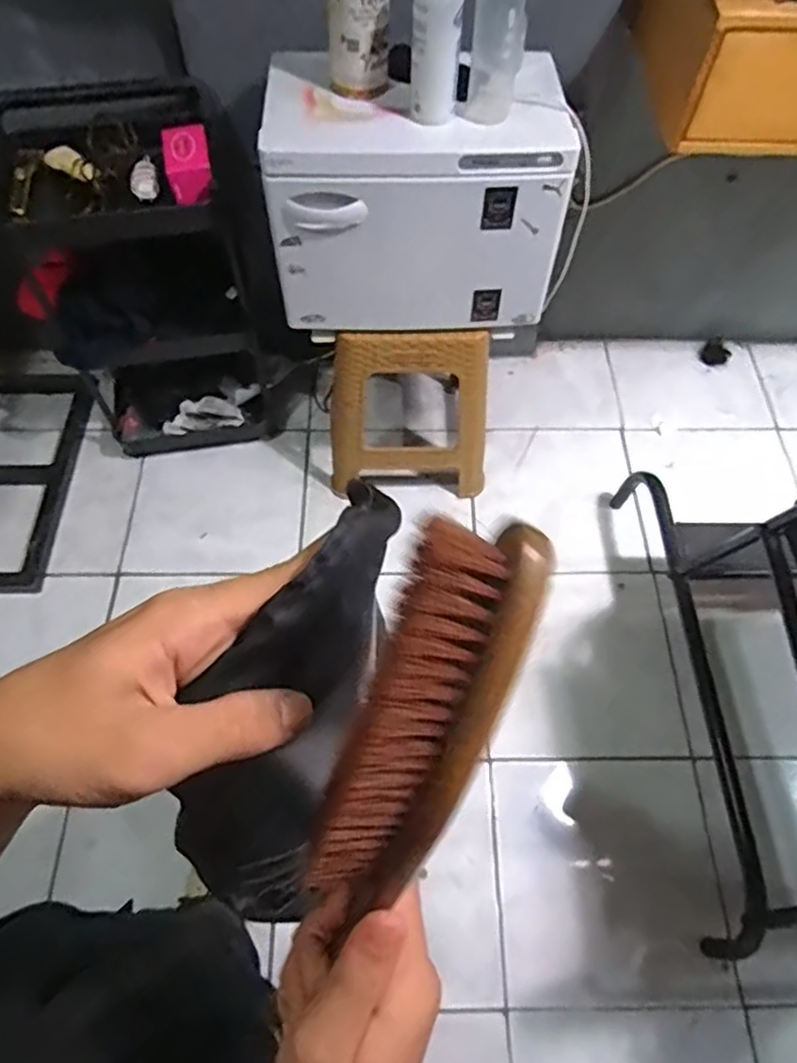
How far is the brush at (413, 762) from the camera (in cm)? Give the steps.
Edges: (483, 539), (333, 957)
Physical size across the view ≈ 13.9 cm
Size in pixels = √((483 - 333)² + (957 - 539)²) = 444 px
Focal length ≈ 660 px
Distance from the camera = focal length × physical size / size in pixels = 660 × 13.9 / 444 = 20.7 cm
